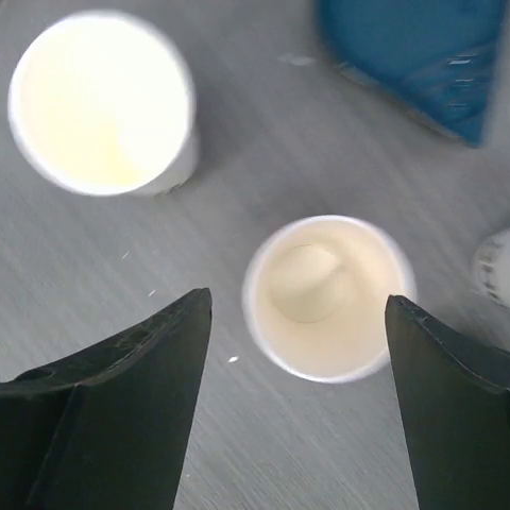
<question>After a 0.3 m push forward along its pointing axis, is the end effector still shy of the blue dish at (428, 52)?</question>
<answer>Nope</answer>
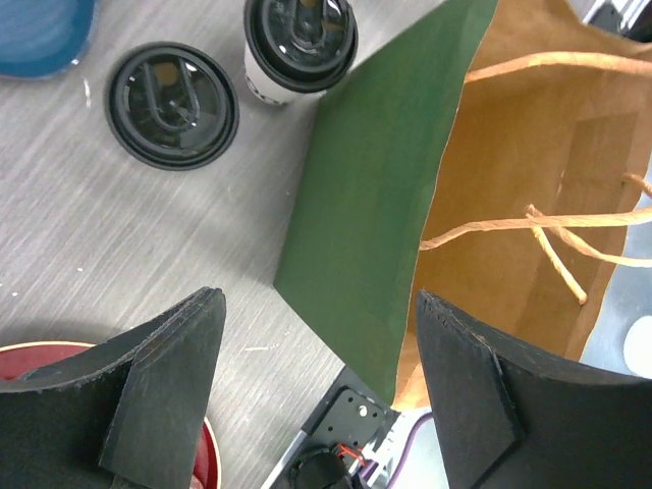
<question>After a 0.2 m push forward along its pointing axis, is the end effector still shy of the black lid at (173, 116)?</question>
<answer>Nope</answer>
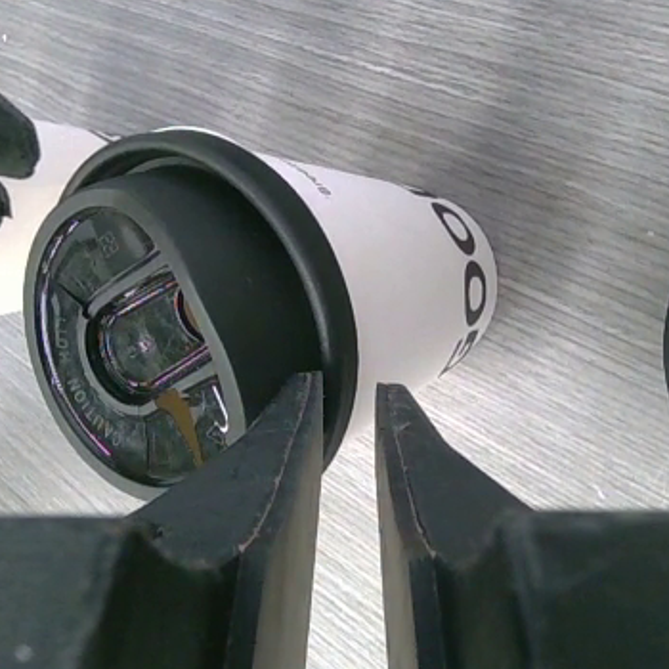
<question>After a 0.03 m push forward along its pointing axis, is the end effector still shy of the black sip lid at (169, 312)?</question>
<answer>Nope</answer>
